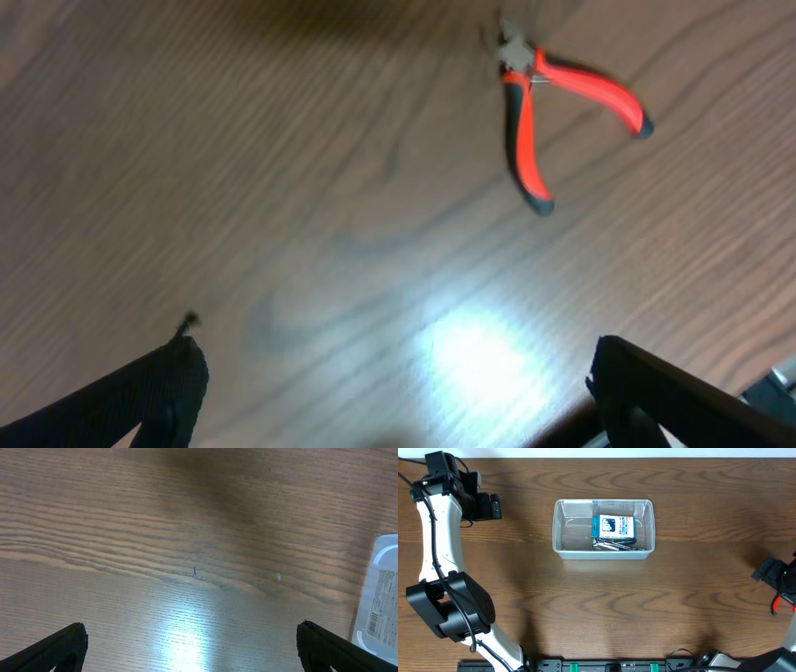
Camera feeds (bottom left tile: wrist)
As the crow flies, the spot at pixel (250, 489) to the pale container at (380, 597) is 7.8 inches.
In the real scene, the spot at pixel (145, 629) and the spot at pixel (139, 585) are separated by 2.4 inches, point to point.
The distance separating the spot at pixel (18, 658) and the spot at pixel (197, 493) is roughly 9.1 inches.
